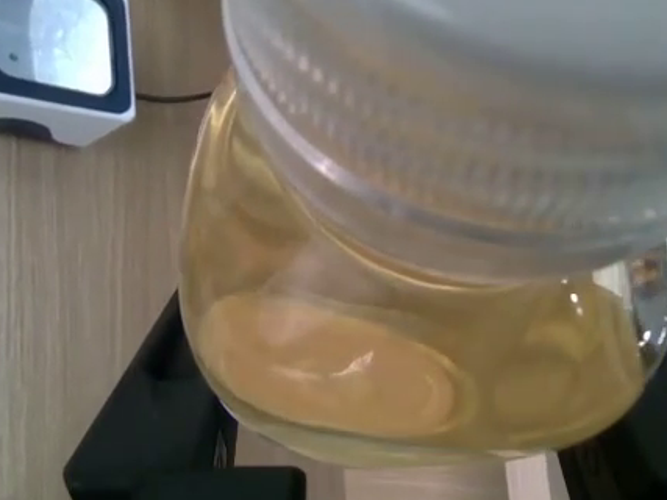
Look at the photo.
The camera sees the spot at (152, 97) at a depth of 17in.
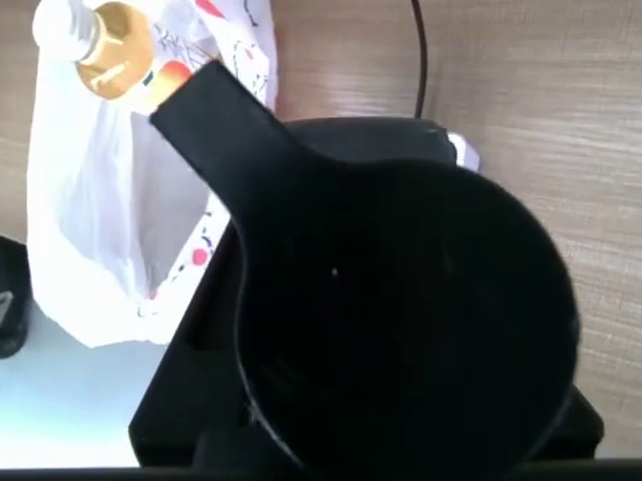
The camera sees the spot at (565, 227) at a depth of 12in.
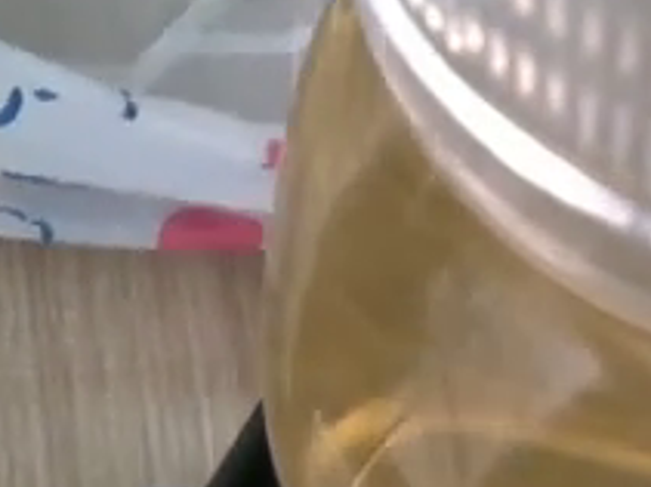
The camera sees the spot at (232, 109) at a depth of 13in.
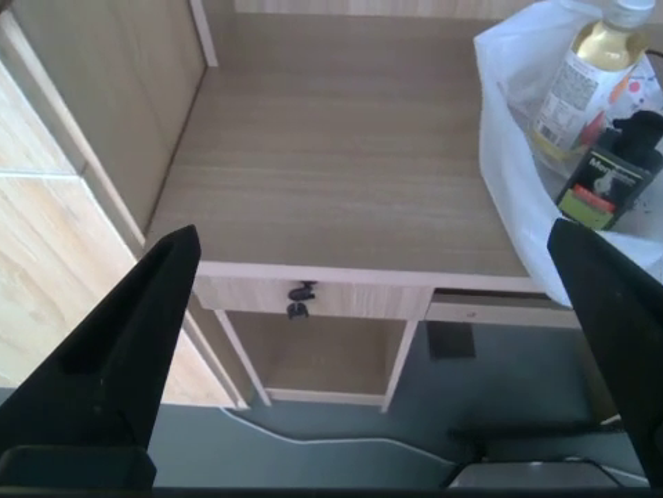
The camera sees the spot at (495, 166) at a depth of 18in.
